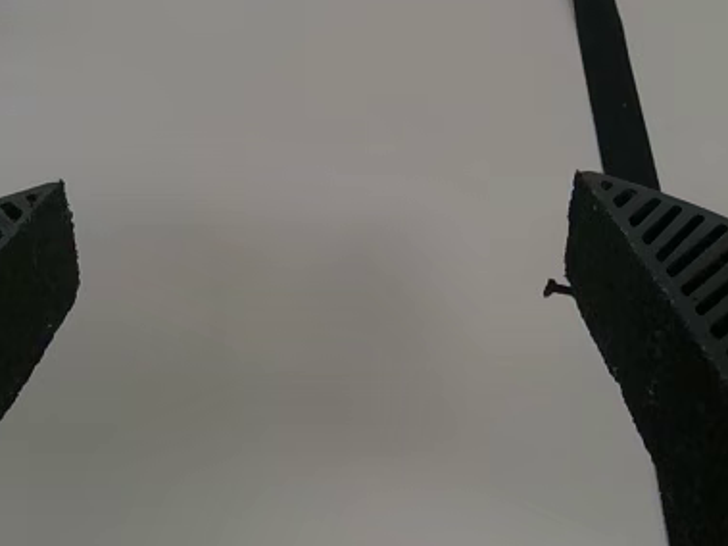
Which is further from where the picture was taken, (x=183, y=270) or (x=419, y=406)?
(x=183, y=270)

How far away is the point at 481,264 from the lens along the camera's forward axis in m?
0.32

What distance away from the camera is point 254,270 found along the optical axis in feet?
1.03

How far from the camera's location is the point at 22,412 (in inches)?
11.16

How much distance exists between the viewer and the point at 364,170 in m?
0.34

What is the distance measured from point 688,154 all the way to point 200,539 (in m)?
0.27

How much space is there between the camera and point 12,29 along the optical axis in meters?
0.40

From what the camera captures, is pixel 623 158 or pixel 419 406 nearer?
pixel 419 406

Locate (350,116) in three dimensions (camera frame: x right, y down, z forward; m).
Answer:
(-0.006, -0.076, 0.361)

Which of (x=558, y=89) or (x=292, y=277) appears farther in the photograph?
(x=558, y=89)

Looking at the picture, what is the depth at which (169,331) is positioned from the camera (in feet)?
0.99

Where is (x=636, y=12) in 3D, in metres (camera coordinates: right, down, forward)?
(0.149, -0.142, 0.400)

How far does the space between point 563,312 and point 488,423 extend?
5.7 cm

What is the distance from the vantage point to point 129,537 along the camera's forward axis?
260 mm

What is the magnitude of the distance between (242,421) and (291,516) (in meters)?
0.04

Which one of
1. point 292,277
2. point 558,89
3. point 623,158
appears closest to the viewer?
point 292,277

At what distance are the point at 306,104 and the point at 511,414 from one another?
17.8 cm

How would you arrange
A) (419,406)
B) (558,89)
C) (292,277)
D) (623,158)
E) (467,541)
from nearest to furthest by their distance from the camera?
(467,541) → (419,406) → (292,277) → (623,158) → (558,89)

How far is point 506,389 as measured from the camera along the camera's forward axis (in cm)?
28.6

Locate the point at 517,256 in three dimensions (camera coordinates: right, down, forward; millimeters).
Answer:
(64, -7, 317)

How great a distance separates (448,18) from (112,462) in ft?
0.90

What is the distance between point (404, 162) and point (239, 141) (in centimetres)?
7.9

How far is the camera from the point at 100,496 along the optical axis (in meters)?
0.27
